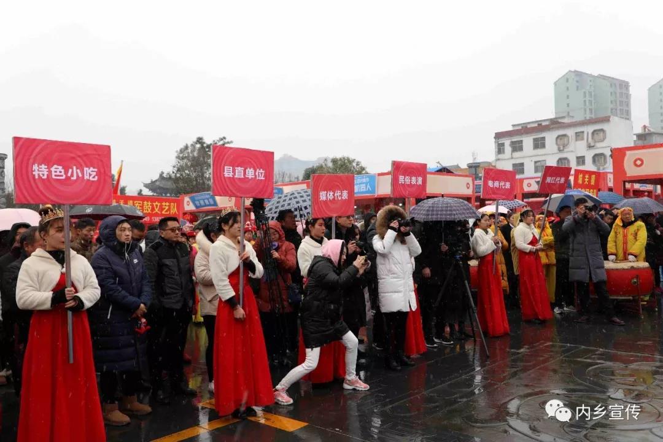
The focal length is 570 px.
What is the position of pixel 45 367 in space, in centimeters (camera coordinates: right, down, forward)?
(-201, 103, 399)

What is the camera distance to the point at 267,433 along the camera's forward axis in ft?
14.5

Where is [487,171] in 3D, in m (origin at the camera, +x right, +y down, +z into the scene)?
(2.35, -0.74, 8.55)

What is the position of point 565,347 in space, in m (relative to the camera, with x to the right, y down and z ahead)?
(2.86, 1.55, 6.96)

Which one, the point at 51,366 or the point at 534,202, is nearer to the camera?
the point at 51,366

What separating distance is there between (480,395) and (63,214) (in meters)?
3.86

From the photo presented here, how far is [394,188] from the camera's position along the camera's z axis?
837cm

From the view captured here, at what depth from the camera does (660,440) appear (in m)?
4.02

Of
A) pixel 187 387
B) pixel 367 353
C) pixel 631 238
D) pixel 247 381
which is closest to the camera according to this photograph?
pixel 247 381

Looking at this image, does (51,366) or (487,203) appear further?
(487,203)

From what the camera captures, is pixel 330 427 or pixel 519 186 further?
pixel 519 186

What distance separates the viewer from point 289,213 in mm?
6898

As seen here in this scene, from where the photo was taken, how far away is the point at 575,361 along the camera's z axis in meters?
6.29

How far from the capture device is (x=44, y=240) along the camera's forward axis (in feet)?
13.9

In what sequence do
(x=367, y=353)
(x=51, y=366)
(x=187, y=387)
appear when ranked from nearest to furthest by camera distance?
(x=51, y=366), (x=187, y=387), (x=367, y=353)

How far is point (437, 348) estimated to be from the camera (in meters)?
7.20

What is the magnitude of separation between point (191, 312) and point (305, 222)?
1879 millimetres

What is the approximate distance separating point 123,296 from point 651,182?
777 inches

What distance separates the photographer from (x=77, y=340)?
13.5ft

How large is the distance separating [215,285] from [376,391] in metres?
1.87

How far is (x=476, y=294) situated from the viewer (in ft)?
33.3

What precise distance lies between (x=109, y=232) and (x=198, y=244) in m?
1.08

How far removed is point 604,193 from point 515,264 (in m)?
6.53
